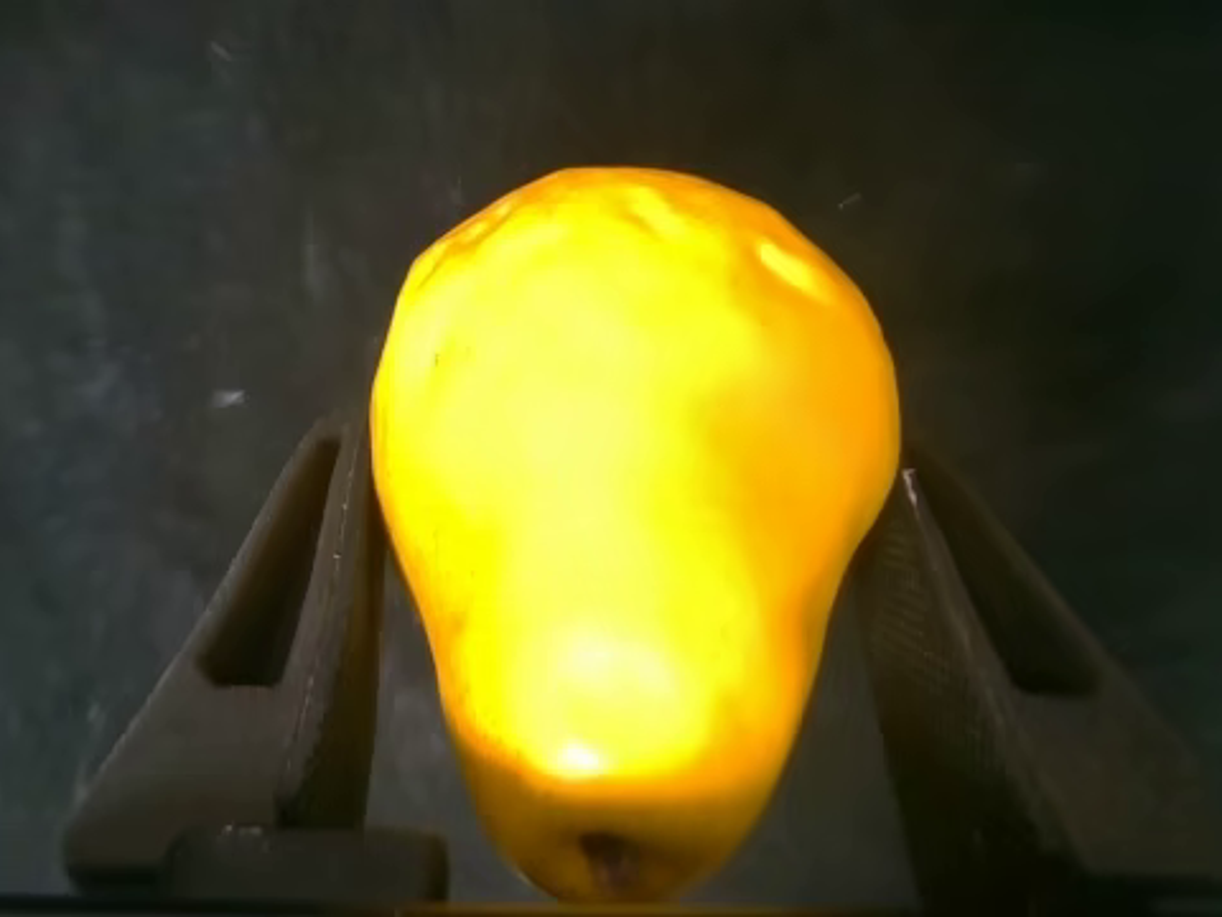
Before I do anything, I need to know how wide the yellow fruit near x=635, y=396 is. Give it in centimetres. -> 5.3 cm.
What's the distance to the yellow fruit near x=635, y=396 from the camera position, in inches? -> 3.1 in.
